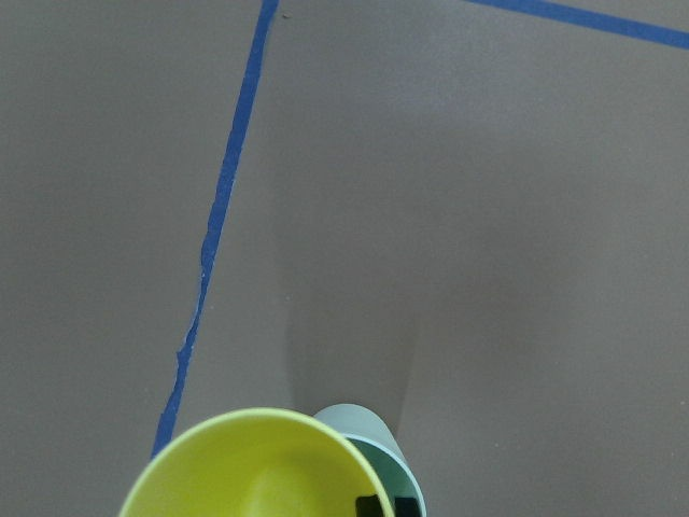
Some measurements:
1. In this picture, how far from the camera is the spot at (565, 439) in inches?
About 12.3 in.
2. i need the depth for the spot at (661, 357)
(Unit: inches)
About 12.2 in.
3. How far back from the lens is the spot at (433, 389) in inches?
About 12.4 in.
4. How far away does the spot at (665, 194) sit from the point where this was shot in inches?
About 12.2 in.
